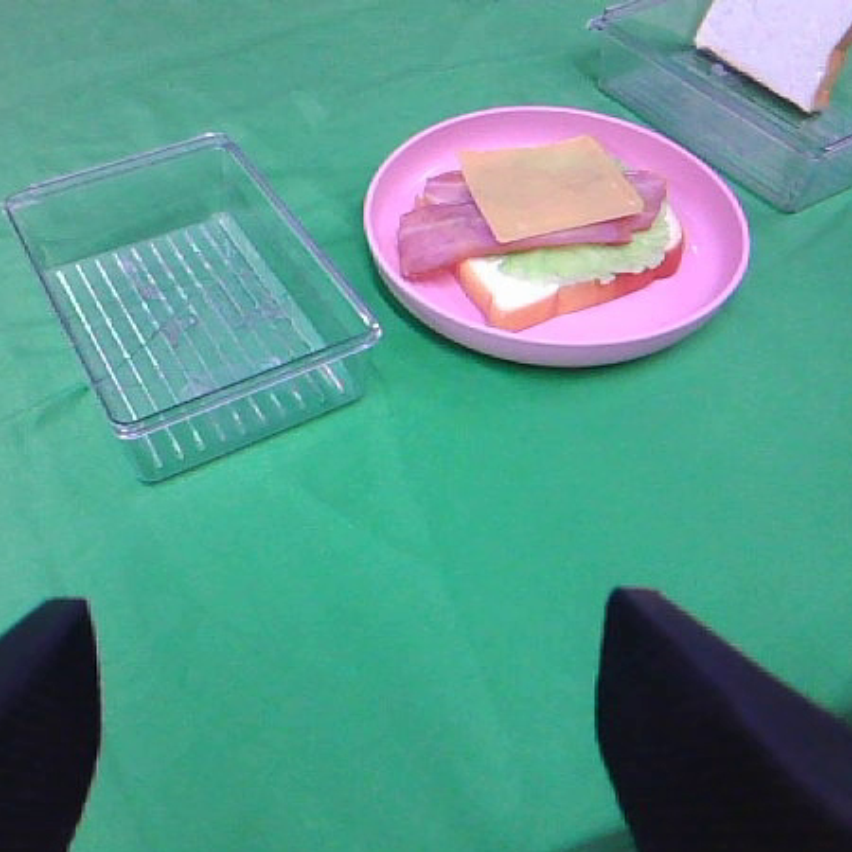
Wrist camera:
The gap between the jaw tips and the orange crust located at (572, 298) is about 409 mm.
